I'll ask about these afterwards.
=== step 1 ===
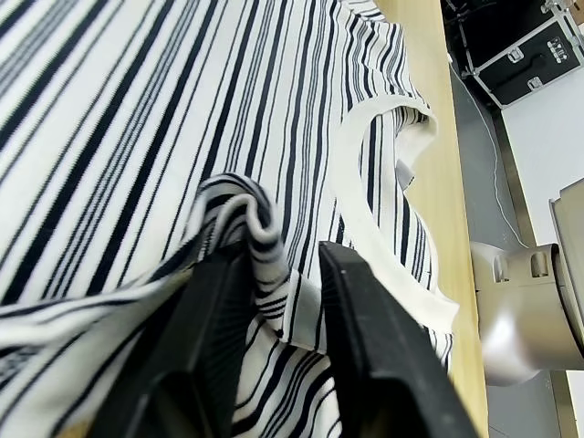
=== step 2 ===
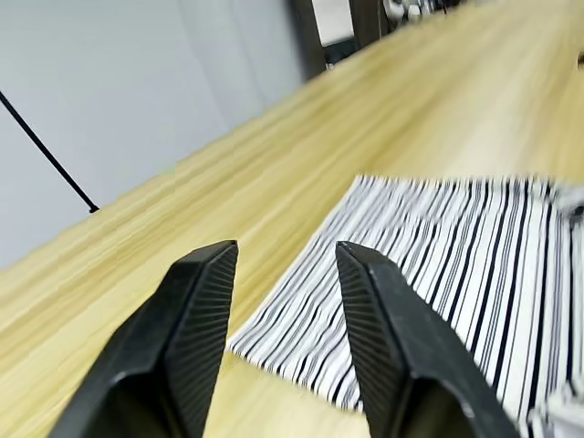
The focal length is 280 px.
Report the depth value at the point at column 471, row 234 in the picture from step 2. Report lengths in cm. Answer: 29.4 cm from the camera.
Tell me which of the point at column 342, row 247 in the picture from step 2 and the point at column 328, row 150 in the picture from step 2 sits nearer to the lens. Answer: The point at column 342, row 247 in the picture from step 2 is the nearer one.
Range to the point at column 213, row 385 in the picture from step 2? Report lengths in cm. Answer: I'd estimate 7.3 cm.
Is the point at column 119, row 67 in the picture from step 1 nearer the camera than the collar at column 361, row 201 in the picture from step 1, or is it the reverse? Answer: The point at column 119, row 67 in the picture from step 1 is closer to the camera.
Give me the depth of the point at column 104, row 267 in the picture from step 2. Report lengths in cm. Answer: Maybe 48.1 cm.
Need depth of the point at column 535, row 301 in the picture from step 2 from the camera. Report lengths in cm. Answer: I'd say 22.8 cm.
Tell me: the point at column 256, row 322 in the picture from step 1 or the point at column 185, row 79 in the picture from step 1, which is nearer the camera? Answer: That's the point at column 256, row 322 in the picture from step 1.
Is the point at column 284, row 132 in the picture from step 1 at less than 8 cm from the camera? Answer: No
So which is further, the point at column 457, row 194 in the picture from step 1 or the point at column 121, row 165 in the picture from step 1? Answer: I'd go with the point at column 457, row 194 in the picture from step 1.
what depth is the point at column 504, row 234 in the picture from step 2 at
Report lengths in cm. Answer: That's 28.2 cm.
